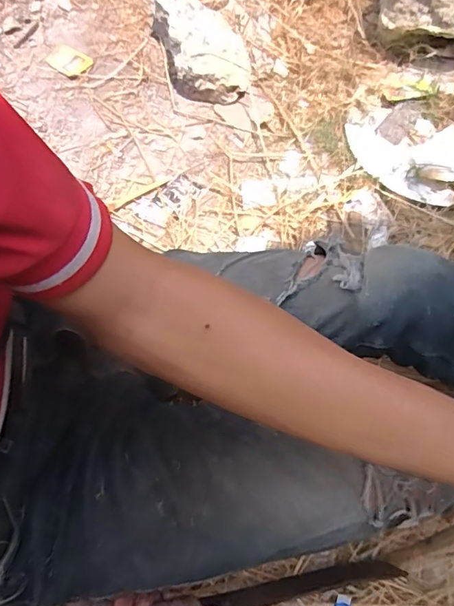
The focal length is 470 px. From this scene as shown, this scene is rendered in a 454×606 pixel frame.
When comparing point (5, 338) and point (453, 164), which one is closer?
point (5, 338)

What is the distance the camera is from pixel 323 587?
0.556m

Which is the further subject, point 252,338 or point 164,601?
point 164,601

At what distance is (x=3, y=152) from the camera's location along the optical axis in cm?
25.0

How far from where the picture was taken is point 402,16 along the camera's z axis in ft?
3.056

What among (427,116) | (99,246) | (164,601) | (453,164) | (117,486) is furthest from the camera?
(427,116)

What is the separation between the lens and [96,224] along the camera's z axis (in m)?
0.283

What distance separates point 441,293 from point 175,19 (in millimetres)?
840

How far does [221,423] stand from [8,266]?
296mm

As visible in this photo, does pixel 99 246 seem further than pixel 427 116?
No

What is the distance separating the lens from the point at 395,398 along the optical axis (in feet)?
0.910

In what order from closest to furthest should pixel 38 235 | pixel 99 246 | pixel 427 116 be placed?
1. pixel 38 235
2. pixel 99 246
3. pixel 427 116

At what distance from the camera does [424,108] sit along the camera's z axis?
944 millimetres

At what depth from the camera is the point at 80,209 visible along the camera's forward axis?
275 millimetres

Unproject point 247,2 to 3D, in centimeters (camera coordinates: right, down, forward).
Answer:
(4.9, -71.4, 110.8)

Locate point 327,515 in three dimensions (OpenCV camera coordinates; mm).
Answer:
(97, 205, 451)

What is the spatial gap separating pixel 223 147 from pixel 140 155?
0.181m

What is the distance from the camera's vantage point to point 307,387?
28.7 cm

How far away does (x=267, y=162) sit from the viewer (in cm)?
96.7

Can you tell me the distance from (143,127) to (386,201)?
54.5 centimetres

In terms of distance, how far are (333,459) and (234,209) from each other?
23.13 inches

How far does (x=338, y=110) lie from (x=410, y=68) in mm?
187

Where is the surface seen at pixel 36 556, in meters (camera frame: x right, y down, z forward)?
(-0.167, 0.222, 0.416)
